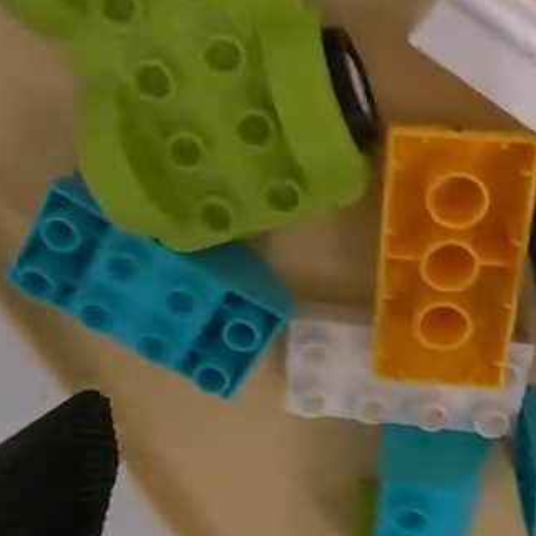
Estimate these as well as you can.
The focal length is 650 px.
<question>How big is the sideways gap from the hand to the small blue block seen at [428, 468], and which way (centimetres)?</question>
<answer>Right by 1.9 cm</answer>
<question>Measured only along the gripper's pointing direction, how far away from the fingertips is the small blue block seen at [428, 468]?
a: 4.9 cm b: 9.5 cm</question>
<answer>a</answer>
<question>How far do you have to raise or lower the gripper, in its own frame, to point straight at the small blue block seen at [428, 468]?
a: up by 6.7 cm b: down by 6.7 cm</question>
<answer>b</answer>
